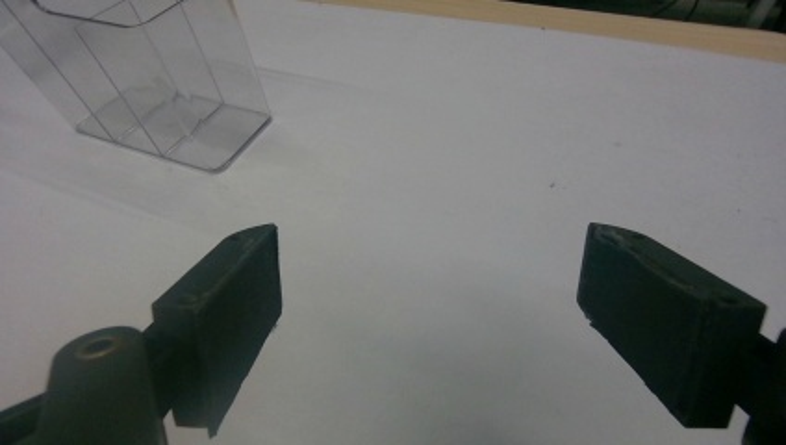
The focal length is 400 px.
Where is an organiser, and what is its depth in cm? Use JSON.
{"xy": [158, 84], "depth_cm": 19.9}
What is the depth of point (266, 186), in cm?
22.6
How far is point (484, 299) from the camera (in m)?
0.173
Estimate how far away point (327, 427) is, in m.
0.145
